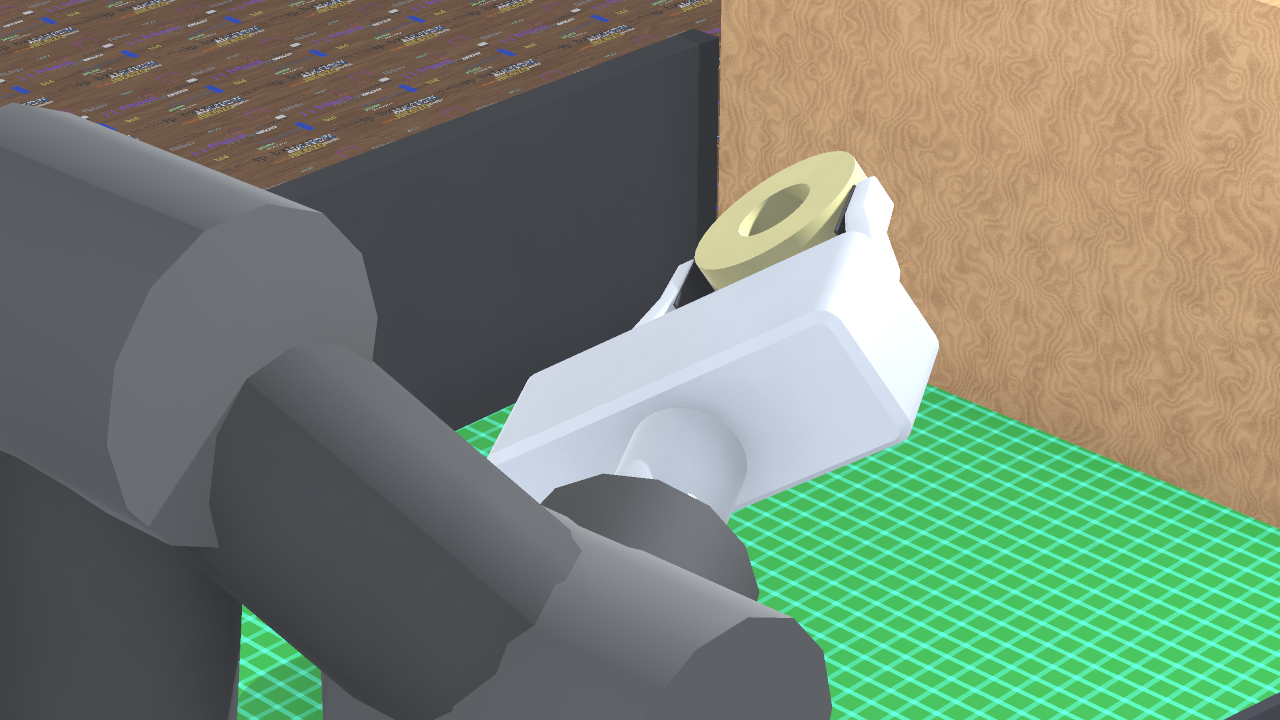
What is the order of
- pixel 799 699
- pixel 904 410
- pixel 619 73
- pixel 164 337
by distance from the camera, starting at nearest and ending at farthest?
pixel 164 337 < pixel 799 699 < pixel 904 410 < pixel 619 73

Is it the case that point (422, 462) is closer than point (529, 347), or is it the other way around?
point (422, 462)

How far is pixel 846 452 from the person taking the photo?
1096mm

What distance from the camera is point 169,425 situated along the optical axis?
0.93m

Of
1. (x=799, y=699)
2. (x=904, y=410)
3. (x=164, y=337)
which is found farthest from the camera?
(x=904, y=410)

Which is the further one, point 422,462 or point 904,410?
point 904,410

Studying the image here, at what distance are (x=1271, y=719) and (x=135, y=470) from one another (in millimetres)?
709

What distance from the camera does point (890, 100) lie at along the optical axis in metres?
1.75

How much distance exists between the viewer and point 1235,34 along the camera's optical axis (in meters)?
1.58

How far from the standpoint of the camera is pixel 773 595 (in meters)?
1.60

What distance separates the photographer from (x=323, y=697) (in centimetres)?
147.9

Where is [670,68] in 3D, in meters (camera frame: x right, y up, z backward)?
(0.017, 0.164, -1.837)

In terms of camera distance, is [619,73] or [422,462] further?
[619,73]

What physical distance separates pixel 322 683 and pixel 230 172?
8.424 ft

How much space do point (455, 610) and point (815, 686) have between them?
0.379 feet

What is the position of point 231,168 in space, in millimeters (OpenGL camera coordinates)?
(-501, 235, -4003)

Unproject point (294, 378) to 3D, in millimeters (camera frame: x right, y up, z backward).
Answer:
(-101, -5, -953)

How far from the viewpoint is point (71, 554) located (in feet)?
3.17

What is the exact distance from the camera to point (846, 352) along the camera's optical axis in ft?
3.52

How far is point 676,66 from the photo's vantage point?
6.037 feet

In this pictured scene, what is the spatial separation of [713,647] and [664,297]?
0.31m

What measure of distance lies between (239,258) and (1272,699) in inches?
27.63

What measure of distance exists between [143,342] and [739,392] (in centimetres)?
25.2
